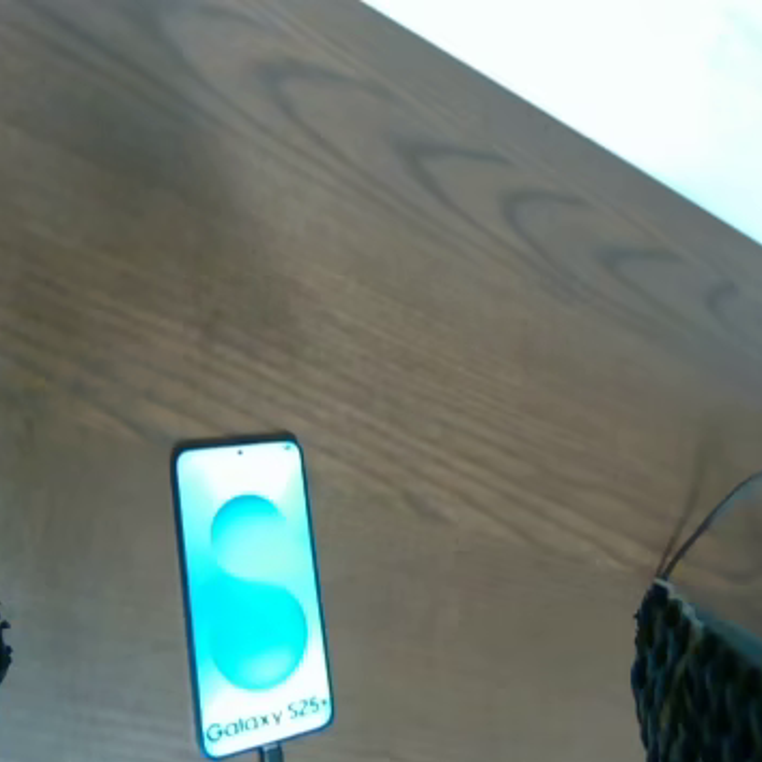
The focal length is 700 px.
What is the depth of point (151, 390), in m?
0.376
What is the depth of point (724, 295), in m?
0.640
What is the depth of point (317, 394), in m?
0.422
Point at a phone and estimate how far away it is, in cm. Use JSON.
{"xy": [252, 593], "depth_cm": 37.0}
